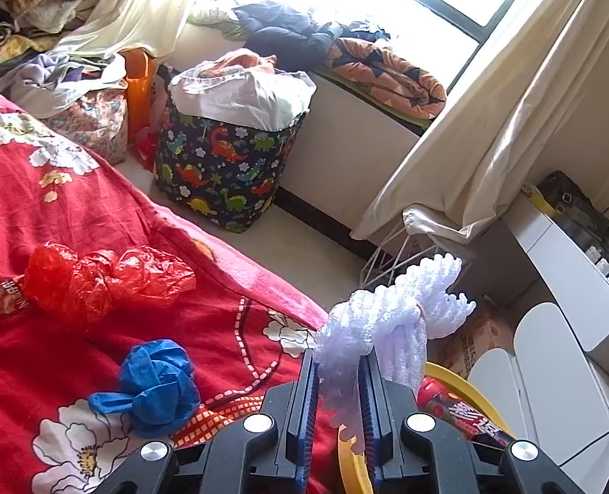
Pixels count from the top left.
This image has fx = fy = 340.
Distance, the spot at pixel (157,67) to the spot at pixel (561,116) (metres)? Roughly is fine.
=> 1.77 metres
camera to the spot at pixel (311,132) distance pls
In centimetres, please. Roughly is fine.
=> 143 centimetres
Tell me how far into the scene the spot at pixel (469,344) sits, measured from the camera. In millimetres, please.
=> 1125 millimetres
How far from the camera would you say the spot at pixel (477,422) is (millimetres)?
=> 184 millimetres
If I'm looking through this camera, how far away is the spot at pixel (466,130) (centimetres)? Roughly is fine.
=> 113 centimetres
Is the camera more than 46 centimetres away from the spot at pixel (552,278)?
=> yes
